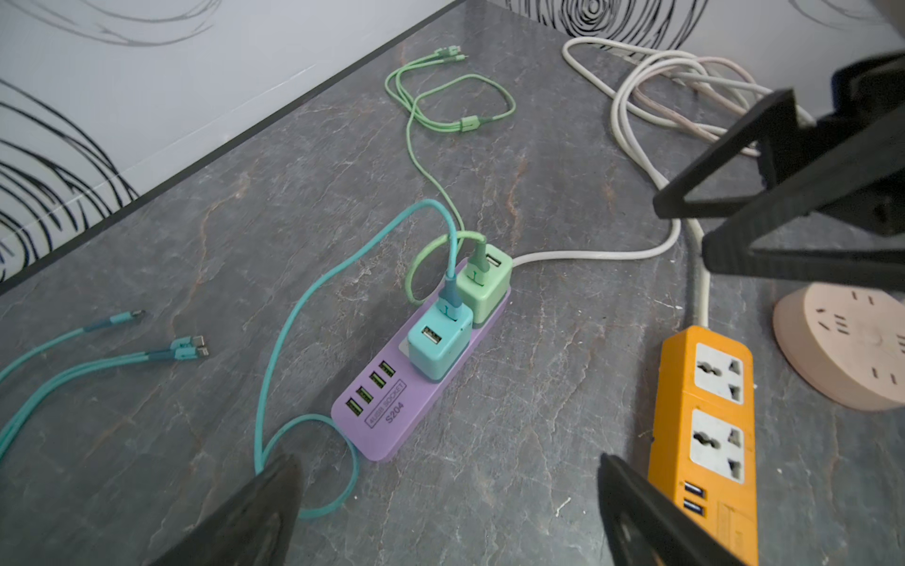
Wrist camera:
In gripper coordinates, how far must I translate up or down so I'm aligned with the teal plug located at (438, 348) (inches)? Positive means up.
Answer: -1.1
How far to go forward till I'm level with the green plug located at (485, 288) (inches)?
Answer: 4.8
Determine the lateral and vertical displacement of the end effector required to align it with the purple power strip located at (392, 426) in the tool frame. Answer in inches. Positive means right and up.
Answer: -1.4, -3.3
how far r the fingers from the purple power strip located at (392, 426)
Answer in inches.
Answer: 5.0
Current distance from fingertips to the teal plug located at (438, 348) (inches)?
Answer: 3.8
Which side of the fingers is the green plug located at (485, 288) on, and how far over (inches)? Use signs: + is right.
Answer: 1.0
